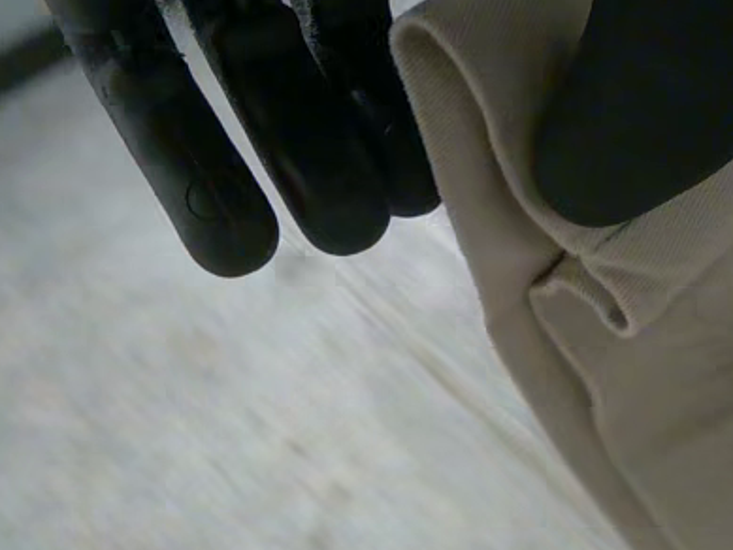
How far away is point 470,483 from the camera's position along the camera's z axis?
575 mm

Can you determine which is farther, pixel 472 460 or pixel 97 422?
pixel 97 422

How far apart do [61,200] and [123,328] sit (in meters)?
0.279

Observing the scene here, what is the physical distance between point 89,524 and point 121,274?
299 millimetres

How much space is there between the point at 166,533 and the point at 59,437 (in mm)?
178

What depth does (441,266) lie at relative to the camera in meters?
0.717

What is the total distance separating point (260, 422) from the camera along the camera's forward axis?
0.674m

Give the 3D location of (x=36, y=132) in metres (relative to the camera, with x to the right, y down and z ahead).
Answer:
(-0.482, -0.210, 1.122)

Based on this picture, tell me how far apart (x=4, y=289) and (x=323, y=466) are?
0.509 metres

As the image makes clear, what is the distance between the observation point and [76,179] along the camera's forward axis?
3.333 feet

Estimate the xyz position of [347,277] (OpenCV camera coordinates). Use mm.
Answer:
(-18, 3, 746)

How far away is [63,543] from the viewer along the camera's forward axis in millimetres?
662

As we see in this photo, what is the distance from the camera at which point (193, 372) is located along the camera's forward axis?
0.737 metres

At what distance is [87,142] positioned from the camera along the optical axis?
106.3 cm

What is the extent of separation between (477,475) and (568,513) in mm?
75

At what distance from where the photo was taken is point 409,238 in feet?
2.475

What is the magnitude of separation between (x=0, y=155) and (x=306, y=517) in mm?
788

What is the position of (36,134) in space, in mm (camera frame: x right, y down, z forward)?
(-480, -206, 1118)

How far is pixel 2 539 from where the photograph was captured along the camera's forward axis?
0.685 metres
